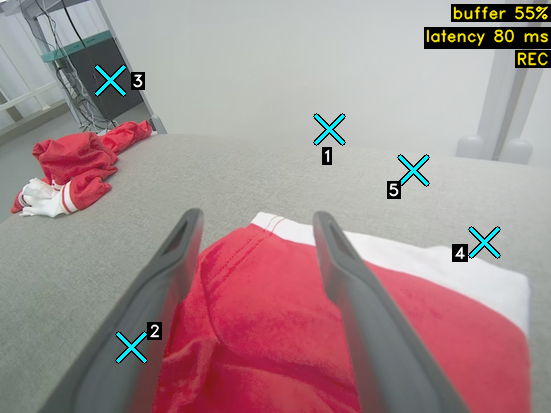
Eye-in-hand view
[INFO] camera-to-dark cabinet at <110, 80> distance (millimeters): 1777
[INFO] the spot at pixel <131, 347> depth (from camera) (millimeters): 58
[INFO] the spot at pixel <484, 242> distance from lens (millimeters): 198
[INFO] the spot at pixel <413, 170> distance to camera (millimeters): 287
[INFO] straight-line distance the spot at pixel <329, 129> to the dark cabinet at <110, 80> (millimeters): 1785
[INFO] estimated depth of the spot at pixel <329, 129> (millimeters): 660
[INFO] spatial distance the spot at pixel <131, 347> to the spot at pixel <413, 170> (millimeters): 293
